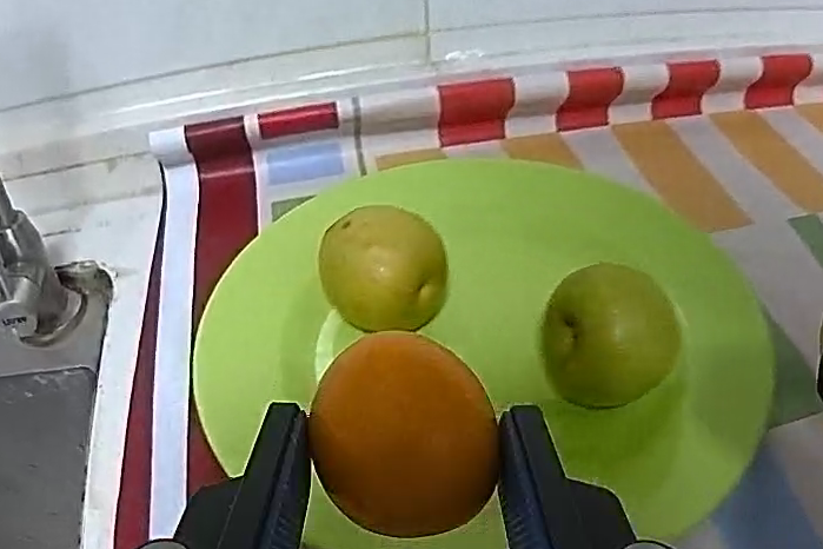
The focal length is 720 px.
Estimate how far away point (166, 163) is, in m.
0.380
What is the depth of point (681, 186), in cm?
36.6
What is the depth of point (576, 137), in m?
0.409
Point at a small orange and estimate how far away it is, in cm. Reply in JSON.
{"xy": [400, 427], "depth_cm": 10.9}
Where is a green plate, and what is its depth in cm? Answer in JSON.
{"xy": [518, 224], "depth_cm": 33.2}
